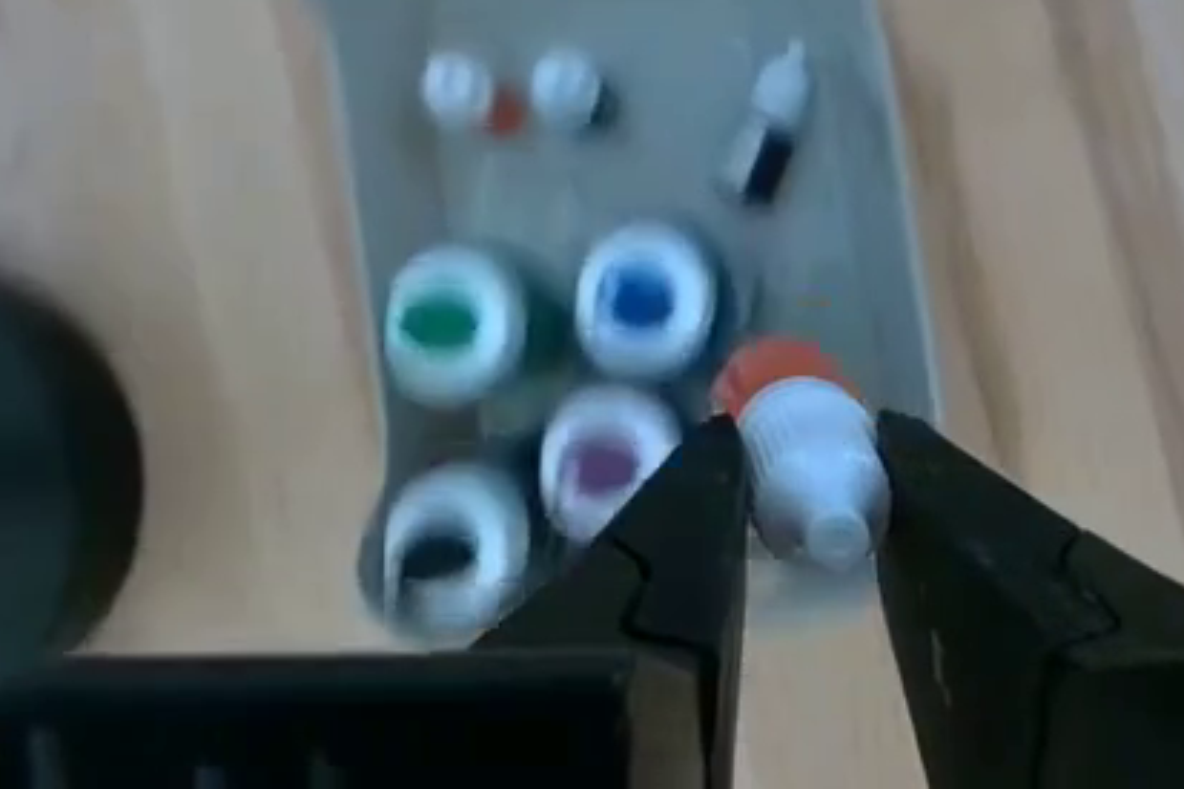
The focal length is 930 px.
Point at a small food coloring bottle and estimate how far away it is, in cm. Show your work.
Location: (798, 446)
Endpoints: (752, 472), (872, 431)
Apparent size = √((872 - 752)² + (472 - 431)²) = 127 px
Actual size ≈ 1.3 cm
Distance = focal length · actual size / apparent size = 930 · 1.3 / 127 = 9.5 cm
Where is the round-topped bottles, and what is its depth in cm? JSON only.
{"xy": [460, 325], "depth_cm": 18.7}
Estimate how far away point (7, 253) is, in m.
0.305
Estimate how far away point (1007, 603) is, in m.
0.066
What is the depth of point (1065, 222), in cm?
27.0
